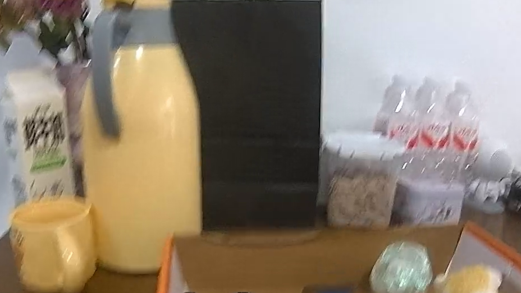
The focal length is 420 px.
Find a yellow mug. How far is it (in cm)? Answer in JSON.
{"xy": [52, 233], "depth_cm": 40.2}
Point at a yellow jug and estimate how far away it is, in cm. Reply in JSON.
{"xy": [140, 104], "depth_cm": 42.4}
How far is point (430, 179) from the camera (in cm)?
62.8
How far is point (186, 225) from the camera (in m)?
0.492
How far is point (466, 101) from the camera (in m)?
0.639
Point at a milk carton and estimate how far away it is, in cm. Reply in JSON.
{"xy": [33, 104], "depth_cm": 49.7}
